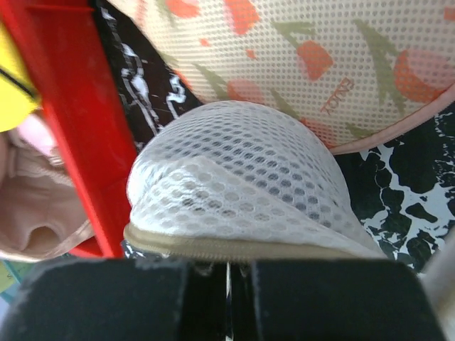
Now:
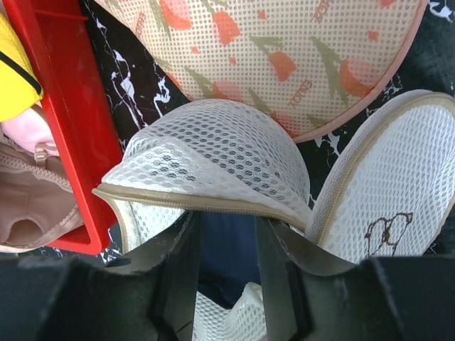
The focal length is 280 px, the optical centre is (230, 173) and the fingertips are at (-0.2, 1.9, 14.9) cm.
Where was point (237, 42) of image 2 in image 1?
[256, 30]
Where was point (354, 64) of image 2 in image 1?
[417, 57]
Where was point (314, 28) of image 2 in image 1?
[360, 7]
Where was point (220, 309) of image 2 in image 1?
out of view
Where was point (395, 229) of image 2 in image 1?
out of view
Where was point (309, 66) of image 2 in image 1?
[351, 60]
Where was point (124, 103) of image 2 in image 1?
[137, 103]
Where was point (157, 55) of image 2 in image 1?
[161, 49]
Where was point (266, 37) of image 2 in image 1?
[293, 22]
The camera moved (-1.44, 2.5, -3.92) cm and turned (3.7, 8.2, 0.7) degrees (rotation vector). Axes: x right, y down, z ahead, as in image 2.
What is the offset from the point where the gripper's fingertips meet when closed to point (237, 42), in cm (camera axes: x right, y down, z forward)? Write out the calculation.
Same point in image 1: (256, 30)
Lens distortion: small
With the camera's turn undone = (256, 30) rotated by (-3.7, -8.2, -0.7) degrees = (214, 52)
Shift in x = 214 - 237 = -23 px
Pixels from centre = 214 - 230 = -16 px
Depth = (focal length · move right - pixels from centre · move ahead) / shift = (280 · (-1.44) - (-16) · (-3.92)) / (-23) = (-403.2 - 62.72) / (-23) = -465.92 / (-23) = 20.3 cm
Right of the camera = (x - centre x) · depth / focal length = (237 - 230) · 20.3 / 280 = 0.5 cm
Down from the camera = (y - centre y) · depth / focal length = (42 - 173) · 20.3 / 280 = -9.5 cm
Offset = (right, down, depth) - fingertips = (0.5, -9.5, 20.3) - (-0.2, 1.9, 14.9) = (0.7, -11.4, 5.4) cm
Between the fingers? no
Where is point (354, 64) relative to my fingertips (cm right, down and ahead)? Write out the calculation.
Same point in image 1: (417, 57)
Lens distortion: small
With the camera's turn undone = (417, 57) rotated by (-3.7, -8.2, -0.7) degrees = (359, 84)
Shift in y = 84 - 64 = 20 px
Pixels from centre = 84 - 173 = -89 px
Depth = (focal length · move down - pixels from centre · move ahead) / shift = (280 · 2.5 - (-89) · (-3.92)) / 20 = (700 - 348.88) / 20 = 351.12 / 20 = 17.6 cm
Right of the camera ≈ 7.9 cm
Down from the camera ≈ -7.0 cm
Offset = (right, down, depth) - fingertips = (7.9, -7.0, 17.6) - (-0.2, 1.9, 14.9) = (8.1, -8.9, 2.7) cm
Between the fingers? no
